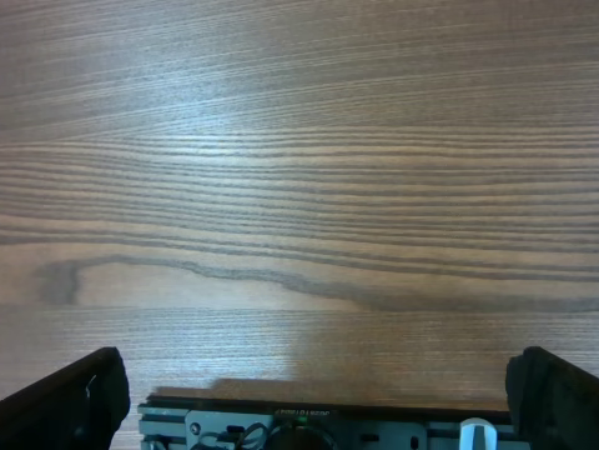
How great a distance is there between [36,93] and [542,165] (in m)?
0.431

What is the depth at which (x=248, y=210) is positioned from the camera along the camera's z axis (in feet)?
1.126

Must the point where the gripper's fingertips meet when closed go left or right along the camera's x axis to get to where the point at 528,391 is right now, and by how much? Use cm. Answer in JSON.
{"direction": "right", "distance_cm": 4.6}

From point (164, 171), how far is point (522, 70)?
297 millimetres

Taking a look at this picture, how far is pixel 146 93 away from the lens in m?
0.353

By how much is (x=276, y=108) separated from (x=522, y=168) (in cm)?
19.7

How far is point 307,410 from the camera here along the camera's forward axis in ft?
1.137

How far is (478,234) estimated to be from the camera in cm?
30.7

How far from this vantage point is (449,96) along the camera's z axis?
0.302 meters

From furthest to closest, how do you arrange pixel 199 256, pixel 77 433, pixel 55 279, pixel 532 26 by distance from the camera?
pixel 55 279, pixel 199 256, pixel 532 26, pixel 77 433

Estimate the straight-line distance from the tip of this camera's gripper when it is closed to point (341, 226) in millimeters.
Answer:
237

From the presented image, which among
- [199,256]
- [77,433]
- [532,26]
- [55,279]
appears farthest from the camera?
[55,279]

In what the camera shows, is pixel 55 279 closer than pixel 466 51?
No

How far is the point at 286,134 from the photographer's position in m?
0.331

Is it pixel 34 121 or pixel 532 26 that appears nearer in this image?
pixel 532 26

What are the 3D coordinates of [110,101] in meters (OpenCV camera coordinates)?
(-0.163, -0.106, 0.360)

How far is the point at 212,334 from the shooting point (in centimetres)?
36.1

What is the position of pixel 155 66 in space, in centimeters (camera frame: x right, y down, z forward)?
(-12.1, -13.3, 34.9)

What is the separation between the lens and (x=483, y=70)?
0.295m

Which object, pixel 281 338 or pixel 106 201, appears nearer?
pixel 281 338

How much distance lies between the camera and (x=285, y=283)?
34.2 centimetres

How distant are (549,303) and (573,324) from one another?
0.080 ft

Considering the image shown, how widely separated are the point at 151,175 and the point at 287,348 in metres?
0.189

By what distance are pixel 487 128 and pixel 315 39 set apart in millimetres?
151

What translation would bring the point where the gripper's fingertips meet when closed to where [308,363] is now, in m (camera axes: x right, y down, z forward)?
(0.003, 0.083, 0.249)

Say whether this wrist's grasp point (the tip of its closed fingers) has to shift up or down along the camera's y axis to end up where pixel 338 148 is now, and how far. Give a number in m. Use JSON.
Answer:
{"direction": "up", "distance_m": 0.095}

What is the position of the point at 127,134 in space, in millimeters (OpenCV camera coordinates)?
(-148, -78, 360)
